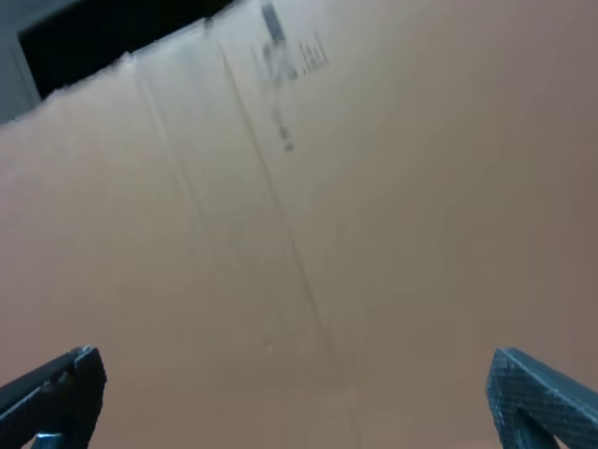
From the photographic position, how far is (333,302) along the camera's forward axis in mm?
644

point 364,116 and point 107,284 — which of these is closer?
point 364,116

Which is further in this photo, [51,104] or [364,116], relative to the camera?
[51,104]

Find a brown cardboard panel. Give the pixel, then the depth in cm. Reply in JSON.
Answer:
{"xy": [395, 187], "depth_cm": 60.7}

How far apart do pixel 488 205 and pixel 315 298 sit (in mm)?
294

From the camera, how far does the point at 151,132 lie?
2.177ft

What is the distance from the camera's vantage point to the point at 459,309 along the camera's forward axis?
24.06 inches

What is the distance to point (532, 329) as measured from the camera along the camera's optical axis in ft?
1.955

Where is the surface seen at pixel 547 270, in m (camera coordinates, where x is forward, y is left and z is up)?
(0.583, -0.356, -0.065)

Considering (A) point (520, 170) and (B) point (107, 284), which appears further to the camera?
(B) point (107, 284)

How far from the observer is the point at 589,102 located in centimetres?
54.7

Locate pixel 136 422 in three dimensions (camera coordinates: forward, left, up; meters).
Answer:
(0.728, 0.297, -0.360)

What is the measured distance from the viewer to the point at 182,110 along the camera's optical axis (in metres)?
0.650

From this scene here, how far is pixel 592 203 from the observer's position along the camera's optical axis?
56.2 centimetres

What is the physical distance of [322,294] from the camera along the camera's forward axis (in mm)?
646

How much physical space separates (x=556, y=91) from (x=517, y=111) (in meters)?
0.054

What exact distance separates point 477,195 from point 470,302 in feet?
0.524

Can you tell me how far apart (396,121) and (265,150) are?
202 mm
